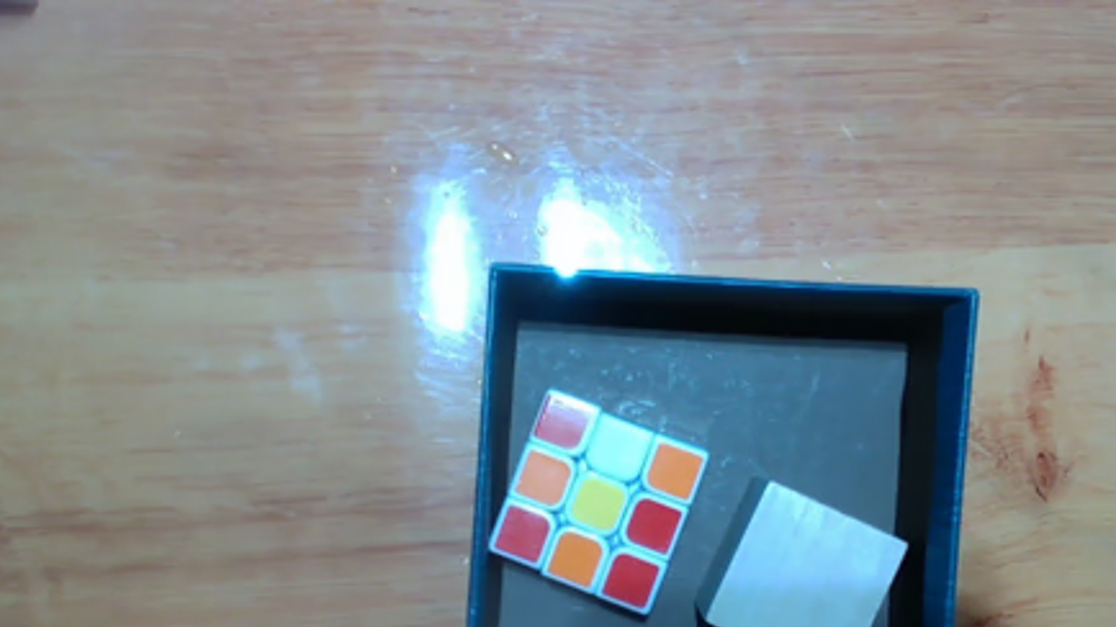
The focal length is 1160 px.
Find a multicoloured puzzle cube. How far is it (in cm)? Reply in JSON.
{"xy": [595, 512], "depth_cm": 36.3}
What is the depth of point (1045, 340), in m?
0.425
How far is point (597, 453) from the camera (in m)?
0.364
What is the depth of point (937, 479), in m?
0.363
